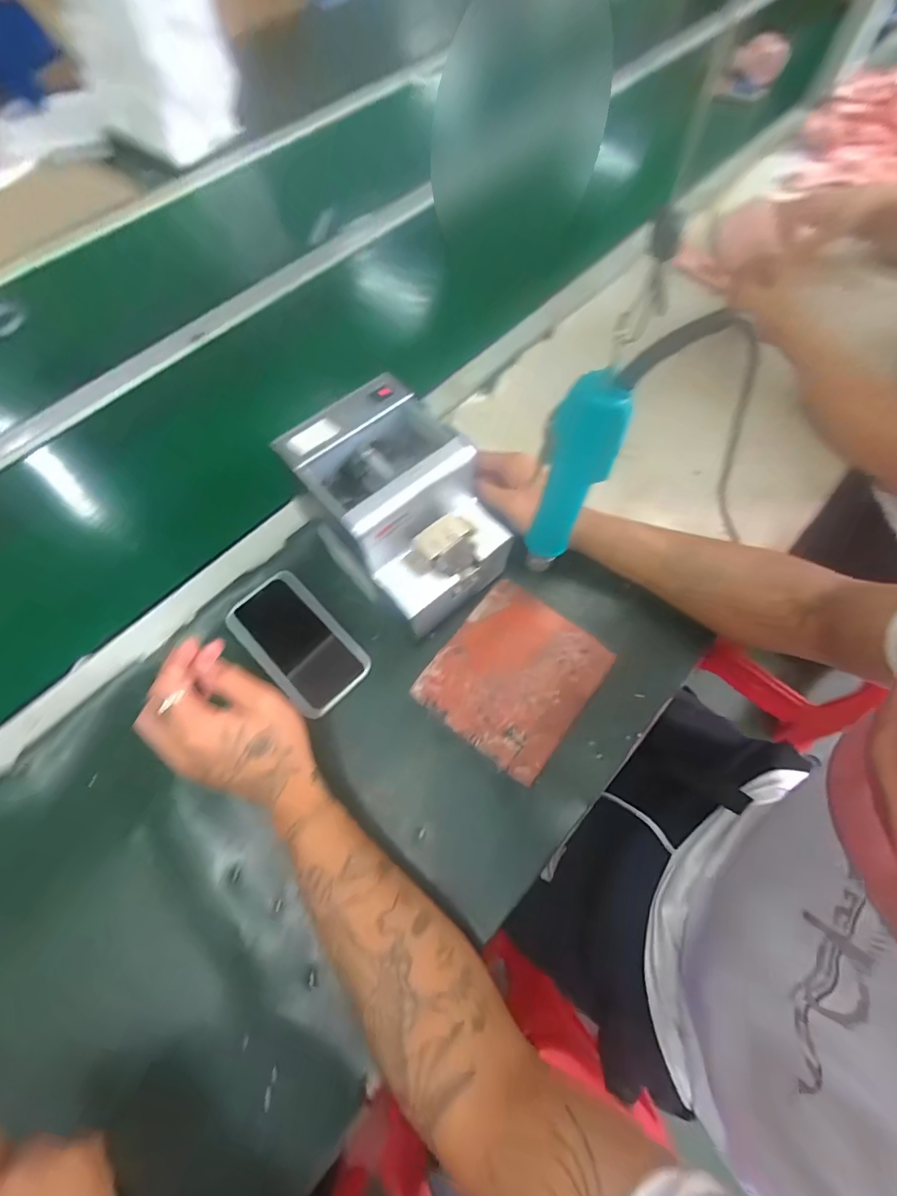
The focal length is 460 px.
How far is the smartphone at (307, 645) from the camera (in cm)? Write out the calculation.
Edges: (251, 592), (345, 696)
True size parallel to the image plane ≈ 13.9 cm
Size in the image = √((345 − 251)² + (696 − 592)²) = 140 px
Distance from the camera = focal length × true size ÷ size in the image = 460 × 13.9 ÷ 140 = 45.7 cm
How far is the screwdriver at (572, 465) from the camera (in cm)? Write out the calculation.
Edges: (613, 369), (532, 560)
True size parallel to the image plane ≈ 15.2 cm
Size in the image = √((613 − 532)² + (560 − 369)²) = 207 px
Distance from the camera = focal length × true size ÷ size in the image = 460 × 15.2 ÷ 207 = 33.8 cm
